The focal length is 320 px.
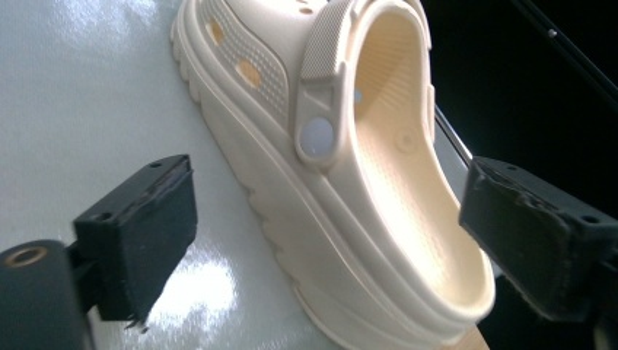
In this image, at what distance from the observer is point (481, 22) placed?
999mm

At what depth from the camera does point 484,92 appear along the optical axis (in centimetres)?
95.1

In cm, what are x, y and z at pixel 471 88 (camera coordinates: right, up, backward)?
(51.3, 26.9, -98.1)

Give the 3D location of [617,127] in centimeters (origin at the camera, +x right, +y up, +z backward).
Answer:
(70.8, 10.7, -71.7)

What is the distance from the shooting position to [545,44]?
2.851 ft

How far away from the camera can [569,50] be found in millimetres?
826

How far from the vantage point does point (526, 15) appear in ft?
2.988

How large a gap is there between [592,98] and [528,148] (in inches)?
6.82

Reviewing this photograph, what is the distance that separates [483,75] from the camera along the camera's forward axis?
38.05 inches

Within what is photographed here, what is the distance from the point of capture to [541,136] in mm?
820

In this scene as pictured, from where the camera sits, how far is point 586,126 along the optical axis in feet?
2.490

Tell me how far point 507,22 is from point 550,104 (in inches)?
11.84

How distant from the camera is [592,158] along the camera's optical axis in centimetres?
73.1

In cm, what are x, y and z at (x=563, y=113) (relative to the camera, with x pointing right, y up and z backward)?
(65.6, 15.7, -80.2)
